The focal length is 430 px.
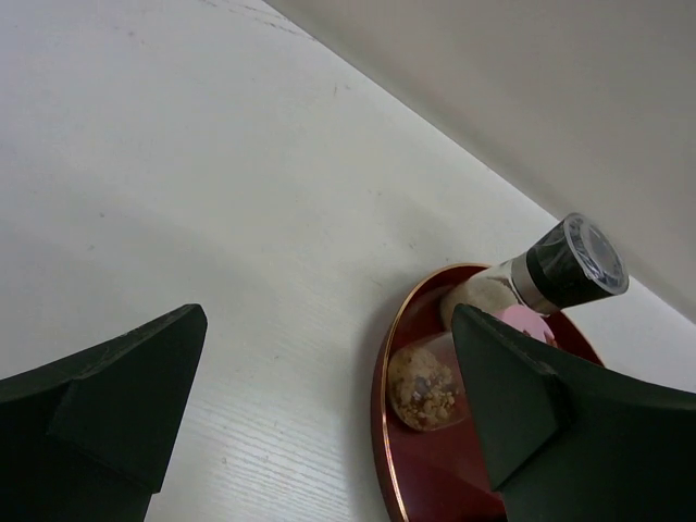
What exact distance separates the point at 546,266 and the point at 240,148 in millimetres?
250

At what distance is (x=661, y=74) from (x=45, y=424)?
59.7cm

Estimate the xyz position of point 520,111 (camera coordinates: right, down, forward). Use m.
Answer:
(0.225, -0.194, 0.524)

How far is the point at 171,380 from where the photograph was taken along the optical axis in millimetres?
123

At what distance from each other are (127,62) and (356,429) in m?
0.327

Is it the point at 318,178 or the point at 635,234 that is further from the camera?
the point at 635,234

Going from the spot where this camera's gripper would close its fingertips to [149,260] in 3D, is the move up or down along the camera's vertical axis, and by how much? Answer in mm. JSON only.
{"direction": "up", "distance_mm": 21}

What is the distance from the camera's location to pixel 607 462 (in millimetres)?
63

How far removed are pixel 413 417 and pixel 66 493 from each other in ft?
0.789

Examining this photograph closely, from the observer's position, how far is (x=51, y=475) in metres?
0.074

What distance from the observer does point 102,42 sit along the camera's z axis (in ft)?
1.080

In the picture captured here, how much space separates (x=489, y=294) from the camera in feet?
1.074

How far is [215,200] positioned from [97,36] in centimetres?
16.6

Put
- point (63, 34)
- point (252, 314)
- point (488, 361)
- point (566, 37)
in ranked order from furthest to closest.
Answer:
point (566, 37), point (63, 34), point (252, 314), point (488, 361)

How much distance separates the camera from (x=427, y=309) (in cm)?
36.3

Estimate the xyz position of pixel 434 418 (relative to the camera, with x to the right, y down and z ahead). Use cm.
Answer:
(6.3, 10.1, 28.3)

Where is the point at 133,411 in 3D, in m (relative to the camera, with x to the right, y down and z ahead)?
(-0.050, 0.035, 0.102)

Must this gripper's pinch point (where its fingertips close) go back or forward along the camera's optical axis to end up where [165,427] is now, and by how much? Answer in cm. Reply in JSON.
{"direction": "back", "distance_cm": 3.0}

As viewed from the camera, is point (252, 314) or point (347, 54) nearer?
point (252, 314)

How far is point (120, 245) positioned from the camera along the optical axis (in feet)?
0.856

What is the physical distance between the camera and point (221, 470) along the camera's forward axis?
23.1 cm

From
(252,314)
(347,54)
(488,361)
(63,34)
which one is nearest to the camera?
(488,361)

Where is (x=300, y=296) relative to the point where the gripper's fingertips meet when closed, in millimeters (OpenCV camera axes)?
(-24, 5, 161)

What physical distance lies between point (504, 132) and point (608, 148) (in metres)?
0.129

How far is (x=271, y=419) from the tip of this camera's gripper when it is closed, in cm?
13.8

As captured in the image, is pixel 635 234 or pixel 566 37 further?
pixel 635 234

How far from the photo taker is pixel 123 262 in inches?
10.12
